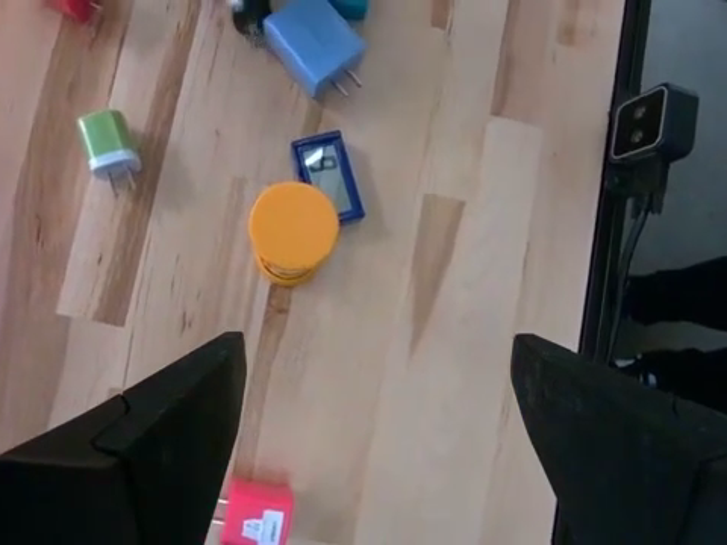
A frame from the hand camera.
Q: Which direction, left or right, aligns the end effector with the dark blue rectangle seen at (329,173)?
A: left
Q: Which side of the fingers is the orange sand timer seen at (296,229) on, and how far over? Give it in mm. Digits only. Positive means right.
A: -28
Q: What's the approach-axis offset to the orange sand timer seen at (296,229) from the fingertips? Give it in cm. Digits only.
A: 13.7
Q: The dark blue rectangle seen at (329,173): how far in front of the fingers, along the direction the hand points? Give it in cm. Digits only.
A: 24.0
